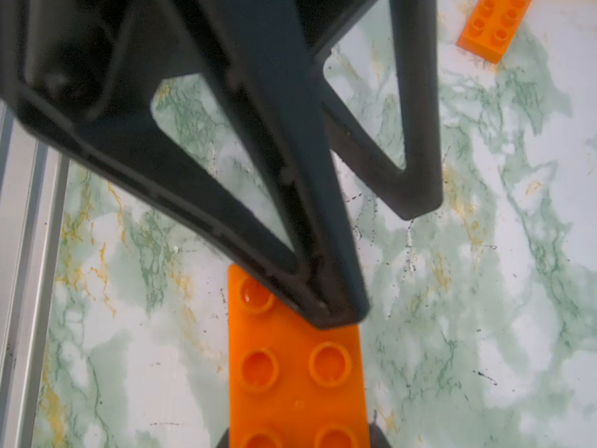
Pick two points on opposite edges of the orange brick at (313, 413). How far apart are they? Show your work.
Physical span ≈ 3.0 cm
Endpoints: (230, 415), (366, 413)
Apparent span = √((366 - 230)² + (415 - 413)²) = 136 px
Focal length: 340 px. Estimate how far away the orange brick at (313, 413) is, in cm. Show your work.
Depth = focal length × physical span / apparent span = 340 × 3.0 / 136 = 7.5 cm
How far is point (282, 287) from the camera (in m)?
0.075
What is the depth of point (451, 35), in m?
0.240
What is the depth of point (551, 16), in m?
0.240
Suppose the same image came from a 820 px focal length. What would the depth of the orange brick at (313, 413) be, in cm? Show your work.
Depth = focal length × physical span / apparent span = 820 × 3.0 / 136 = 18.1 cm
